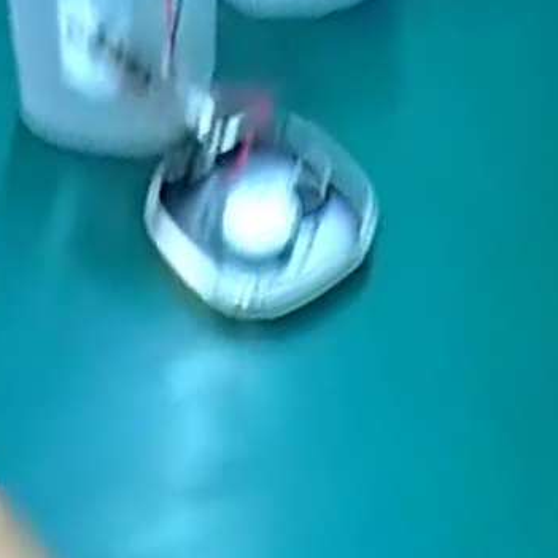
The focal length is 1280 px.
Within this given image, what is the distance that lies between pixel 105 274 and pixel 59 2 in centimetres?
7.4

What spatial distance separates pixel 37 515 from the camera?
34.8 cm

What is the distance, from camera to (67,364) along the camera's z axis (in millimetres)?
353

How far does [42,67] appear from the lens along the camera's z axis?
35.3 centimetres

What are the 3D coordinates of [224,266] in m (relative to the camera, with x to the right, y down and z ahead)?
(-0.014, -0.003, 0.334)

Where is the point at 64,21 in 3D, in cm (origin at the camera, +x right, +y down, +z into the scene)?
(-5.7, -6.9, 33.9)

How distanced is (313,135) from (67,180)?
0.070 meters

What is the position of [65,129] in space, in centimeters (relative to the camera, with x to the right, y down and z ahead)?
(-6.1, -4.3, 36.6)

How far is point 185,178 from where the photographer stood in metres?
0.349

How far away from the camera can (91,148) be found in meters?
0.365

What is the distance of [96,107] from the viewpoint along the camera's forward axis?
357mm

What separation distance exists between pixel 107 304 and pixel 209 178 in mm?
45

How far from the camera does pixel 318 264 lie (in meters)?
0.342

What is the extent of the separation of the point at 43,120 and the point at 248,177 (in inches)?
2.51

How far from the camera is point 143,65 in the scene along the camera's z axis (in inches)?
12.83

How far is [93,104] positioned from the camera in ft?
1.171
